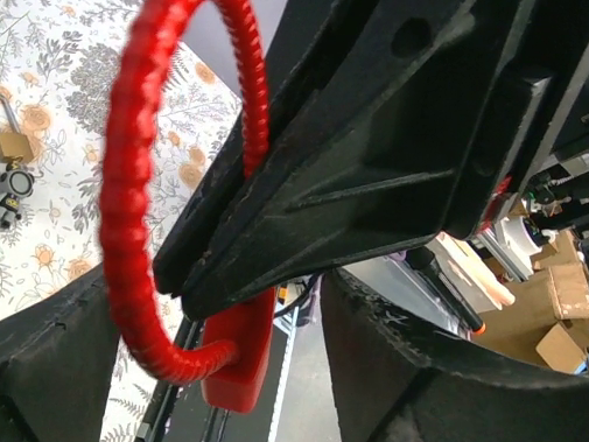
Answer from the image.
Question: Let me know the depth of the spot at (60, 247). Tell me briefly.
Answer: Around 17.2 inches.

Question: Let me know the depth of the spot at (583, 58). Tell me briefly.
Answer: Around 4.9 inches.

Question: Let me know the depth of the spot at (429, 381). Tell me briefly.
Answer: Around 2.8 inches.

Question: Let me know the depth of the spot at (478, 313). Tell me briefly.
Answer: Around 43.7 inches.

Question: Let me know the depth of the spot at (188, 153). Tell me briefly.
Answer: Around 25.3 inches.

Question: Let me know the depth of the spot at (498, 226). Tell me briefly.
Answer: Around 58.1 inches.

Question: Please verify whether the lens is less than 10 inches from the spot at (33, 245).
Answer: no

